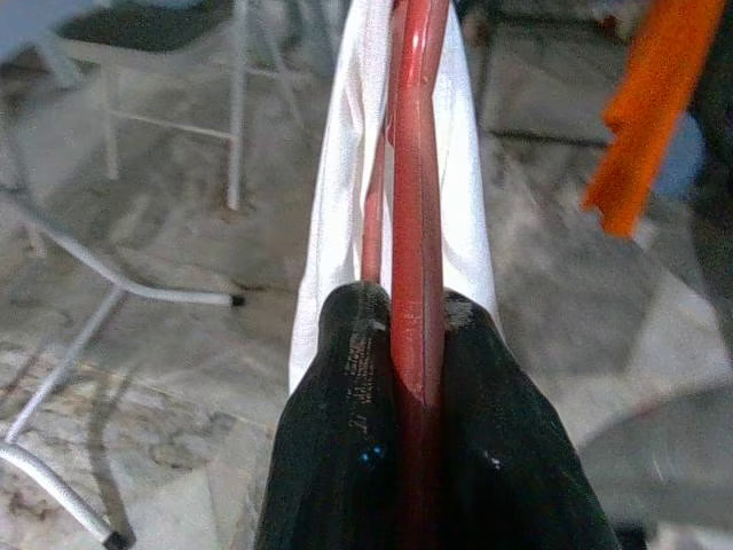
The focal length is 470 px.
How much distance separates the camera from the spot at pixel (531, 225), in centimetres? 105.7 centimetres
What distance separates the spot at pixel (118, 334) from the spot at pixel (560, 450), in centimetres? 105.8 centimetres
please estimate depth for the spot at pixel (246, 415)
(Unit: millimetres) 874 millimetres
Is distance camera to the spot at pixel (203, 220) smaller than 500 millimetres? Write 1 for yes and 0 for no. 0
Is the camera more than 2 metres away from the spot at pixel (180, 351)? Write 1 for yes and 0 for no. 0
